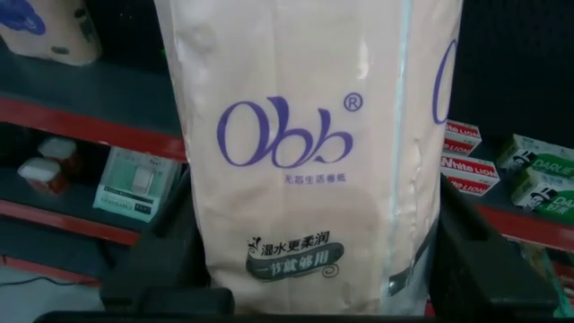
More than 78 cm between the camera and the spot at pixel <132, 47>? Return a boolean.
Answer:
false
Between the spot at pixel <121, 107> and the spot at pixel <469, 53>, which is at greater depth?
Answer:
the spot at pixel <469, 53>
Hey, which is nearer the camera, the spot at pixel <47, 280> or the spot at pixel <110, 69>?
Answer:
the spot at pixel <110, 69>
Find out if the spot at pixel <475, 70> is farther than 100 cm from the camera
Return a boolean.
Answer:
false
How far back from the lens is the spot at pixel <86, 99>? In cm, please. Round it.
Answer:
about 49 cm
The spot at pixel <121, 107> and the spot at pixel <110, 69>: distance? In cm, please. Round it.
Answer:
about 12 cm
